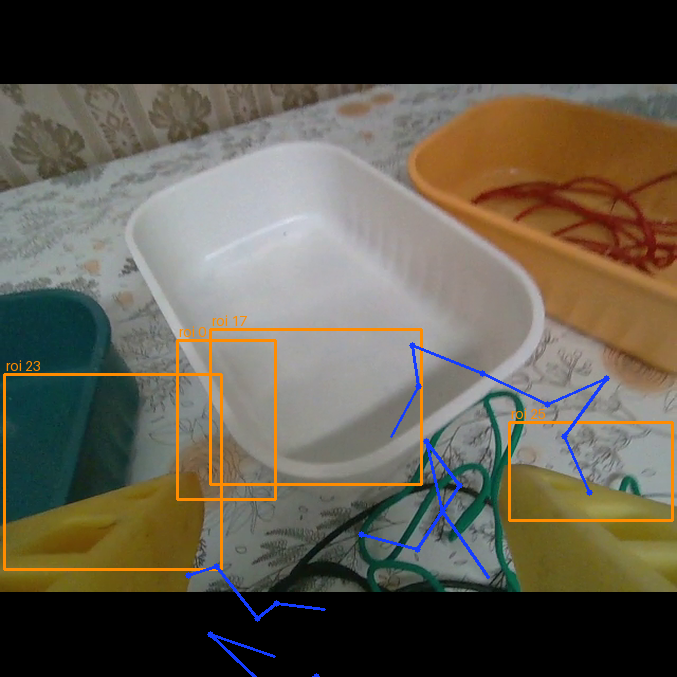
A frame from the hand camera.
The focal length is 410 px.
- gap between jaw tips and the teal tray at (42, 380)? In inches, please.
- Approx. 10.1 inches
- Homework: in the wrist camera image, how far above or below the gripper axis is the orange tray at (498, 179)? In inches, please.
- Up 1.6 inches
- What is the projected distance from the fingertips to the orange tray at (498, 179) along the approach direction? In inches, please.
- Approx. 12.5 inches
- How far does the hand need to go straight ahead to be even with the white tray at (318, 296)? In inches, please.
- Approx. 8.3 inches
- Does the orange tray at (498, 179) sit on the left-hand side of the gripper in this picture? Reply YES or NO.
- NO
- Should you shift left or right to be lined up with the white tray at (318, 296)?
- Left
